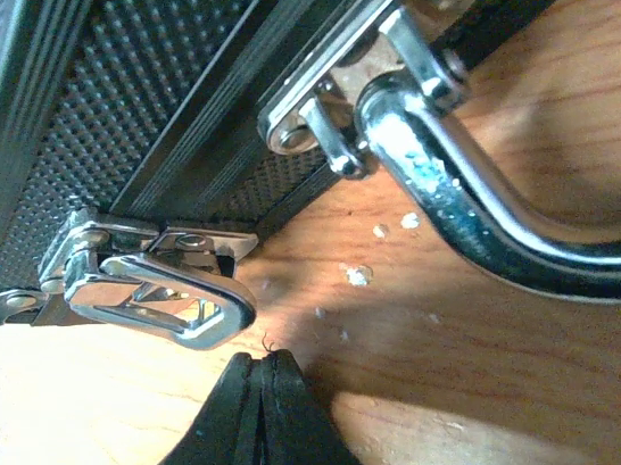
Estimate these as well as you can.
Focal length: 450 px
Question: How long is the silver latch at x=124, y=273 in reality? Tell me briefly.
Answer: Measured along its longest side, the silver latch at x=124, y=273 is about 4.2 cm.

